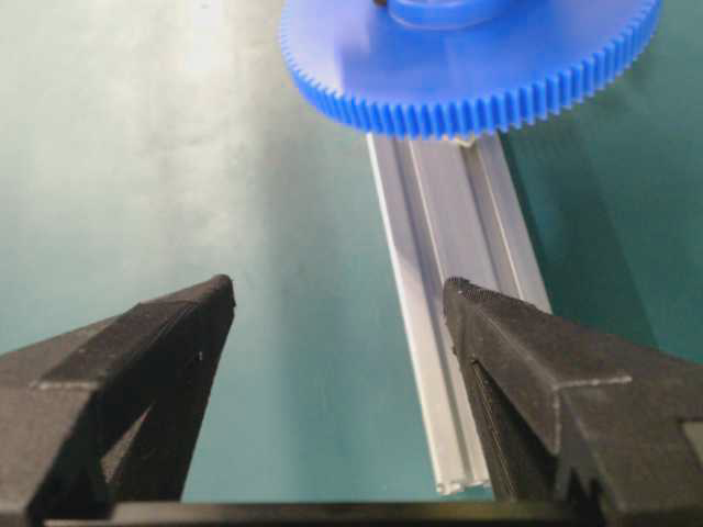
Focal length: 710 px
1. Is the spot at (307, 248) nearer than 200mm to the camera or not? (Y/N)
N
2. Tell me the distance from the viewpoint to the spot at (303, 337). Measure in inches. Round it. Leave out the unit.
13
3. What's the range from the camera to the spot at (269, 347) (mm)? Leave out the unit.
324
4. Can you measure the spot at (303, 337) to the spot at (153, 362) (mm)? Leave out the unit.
218
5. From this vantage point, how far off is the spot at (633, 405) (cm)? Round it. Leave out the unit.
8
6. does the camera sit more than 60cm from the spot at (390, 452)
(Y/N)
N
